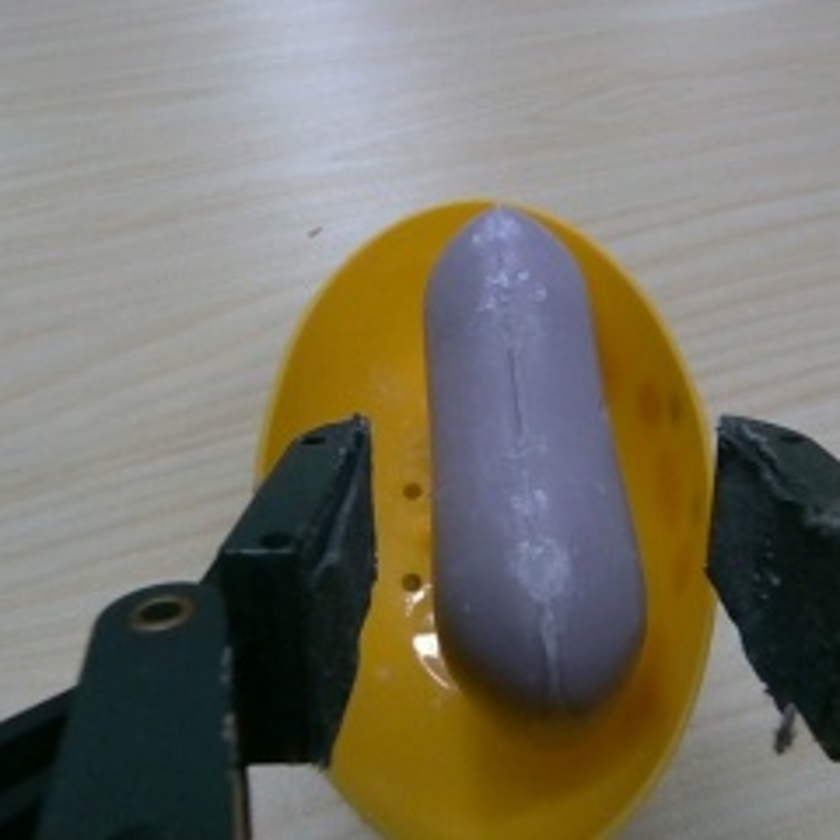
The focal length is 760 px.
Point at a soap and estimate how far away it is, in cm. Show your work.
Pixel: (523, 460)
Endpoints: (433, 464), (615, 457)
Size in pixels = √((615 − 433)² + (464 − 457)²) = 182 px
Real size ≈ 3.0 cm
Distance = focal length × real size / size in pixels = 760 × 3.0 / 182 = 12.5 cm
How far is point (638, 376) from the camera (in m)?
0.15
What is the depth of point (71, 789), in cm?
4.8
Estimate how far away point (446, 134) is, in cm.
26.9
